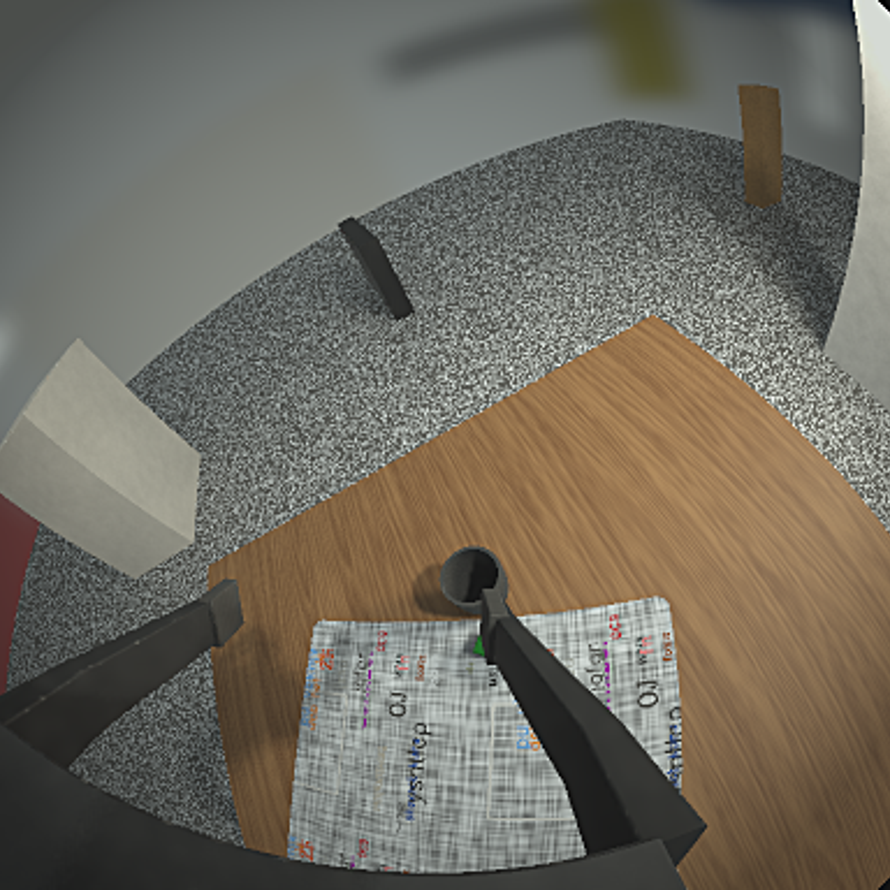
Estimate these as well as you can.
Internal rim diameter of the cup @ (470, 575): 5.6 cm
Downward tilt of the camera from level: 48°
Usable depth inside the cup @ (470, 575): 7.4 cm
